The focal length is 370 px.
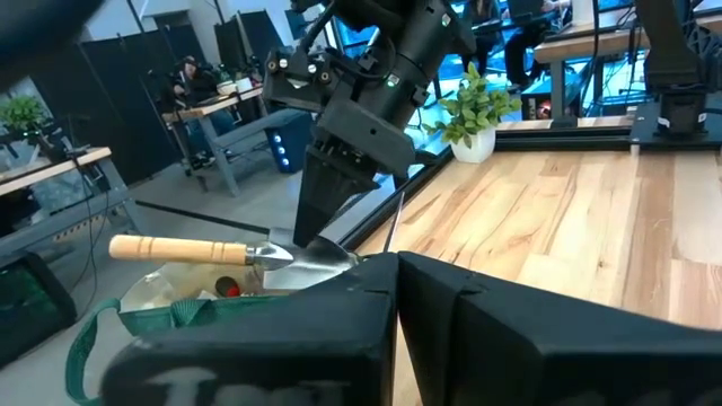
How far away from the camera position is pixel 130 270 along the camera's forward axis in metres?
2.69

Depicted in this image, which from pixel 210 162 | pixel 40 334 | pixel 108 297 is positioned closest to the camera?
pixel 40 334

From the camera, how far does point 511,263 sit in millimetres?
432

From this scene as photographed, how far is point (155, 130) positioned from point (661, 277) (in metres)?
4.92

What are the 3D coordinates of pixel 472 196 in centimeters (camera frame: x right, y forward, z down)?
(17.9, 60.2, -1.7)

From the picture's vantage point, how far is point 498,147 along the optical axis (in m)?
0.74

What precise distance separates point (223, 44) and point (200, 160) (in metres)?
1.27

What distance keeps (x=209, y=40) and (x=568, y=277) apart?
16.541ft

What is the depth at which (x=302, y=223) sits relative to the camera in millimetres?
277

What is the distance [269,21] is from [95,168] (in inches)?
95.53

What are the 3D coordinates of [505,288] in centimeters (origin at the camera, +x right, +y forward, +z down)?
(2.4, 6.1, 1.4)

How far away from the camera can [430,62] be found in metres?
0.27

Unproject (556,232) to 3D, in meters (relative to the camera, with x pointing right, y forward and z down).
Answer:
(0.246, 0.463, 0.033)

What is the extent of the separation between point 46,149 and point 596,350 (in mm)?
3258

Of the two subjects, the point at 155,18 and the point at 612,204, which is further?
the point at 155,18

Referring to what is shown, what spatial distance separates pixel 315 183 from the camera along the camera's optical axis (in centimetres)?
26.6

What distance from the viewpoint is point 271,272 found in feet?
0.98

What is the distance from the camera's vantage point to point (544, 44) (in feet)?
5.87

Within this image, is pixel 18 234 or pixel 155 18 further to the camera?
pixel 155 18

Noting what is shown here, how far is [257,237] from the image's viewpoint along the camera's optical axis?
2689mm

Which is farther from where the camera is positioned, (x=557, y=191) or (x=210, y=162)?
(x=210, y=162)

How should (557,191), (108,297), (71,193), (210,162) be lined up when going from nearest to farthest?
(557,191), (108,297), (71,193), (210,162)

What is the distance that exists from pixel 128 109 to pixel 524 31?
4230 mm
